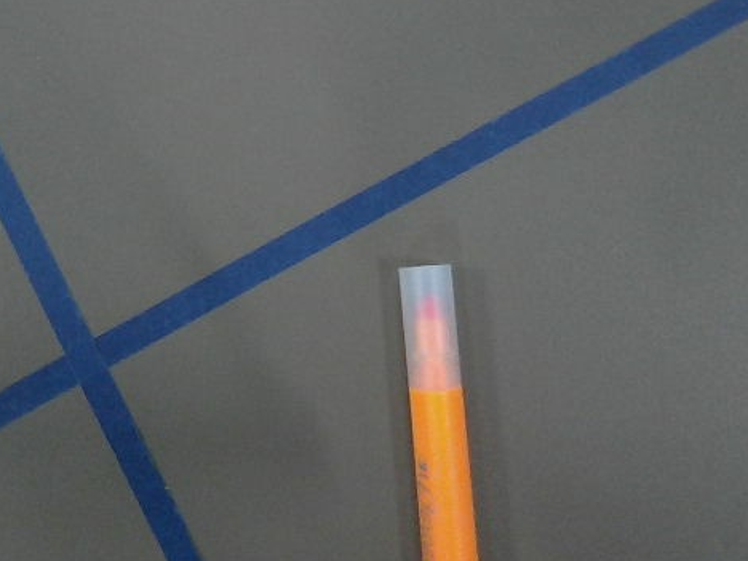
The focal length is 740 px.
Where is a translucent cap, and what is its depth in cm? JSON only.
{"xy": [425, 286], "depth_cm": 21.8}
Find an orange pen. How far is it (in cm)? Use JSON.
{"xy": [437, 421], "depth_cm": 21.3}
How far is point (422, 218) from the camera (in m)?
0.231
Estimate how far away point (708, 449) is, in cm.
22.0
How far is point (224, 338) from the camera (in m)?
0.229
